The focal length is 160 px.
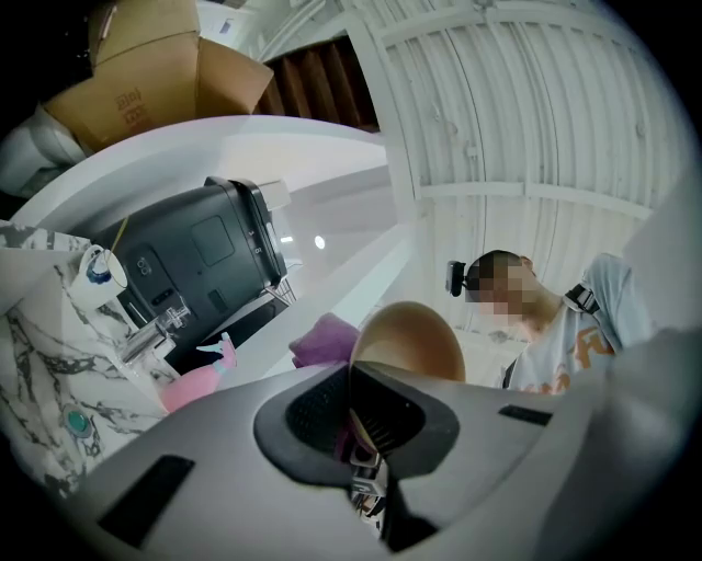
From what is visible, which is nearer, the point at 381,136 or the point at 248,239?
the point at 248,239

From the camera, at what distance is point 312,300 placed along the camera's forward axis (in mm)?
767

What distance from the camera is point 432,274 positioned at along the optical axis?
2090 mm

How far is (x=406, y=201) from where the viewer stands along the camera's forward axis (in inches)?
60.87

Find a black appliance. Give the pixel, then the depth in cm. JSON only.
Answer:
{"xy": [203, 258], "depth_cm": 47.1}

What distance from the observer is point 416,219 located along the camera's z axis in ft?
5.236

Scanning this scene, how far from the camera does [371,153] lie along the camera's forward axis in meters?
1.575

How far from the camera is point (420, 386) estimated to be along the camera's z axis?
70 millimetres

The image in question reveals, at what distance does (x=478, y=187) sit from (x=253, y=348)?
1.992 meters

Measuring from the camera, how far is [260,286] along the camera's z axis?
2.365 feet

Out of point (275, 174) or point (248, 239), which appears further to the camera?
point (275, 174)

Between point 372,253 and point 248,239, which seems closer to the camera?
point 248,239

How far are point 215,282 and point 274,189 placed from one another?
5.100 ft

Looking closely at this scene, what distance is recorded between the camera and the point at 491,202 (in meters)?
1.247

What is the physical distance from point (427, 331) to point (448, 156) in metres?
1.949

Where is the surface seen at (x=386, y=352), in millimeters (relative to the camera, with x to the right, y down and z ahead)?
(32, 61, 135)

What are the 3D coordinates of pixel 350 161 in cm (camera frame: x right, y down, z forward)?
(1.3, -146.5, 175.4)

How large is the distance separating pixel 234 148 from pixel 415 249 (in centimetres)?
153.3

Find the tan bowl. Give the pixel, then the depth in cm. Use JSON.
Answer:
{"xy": [407, 338], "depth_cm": 13.8}
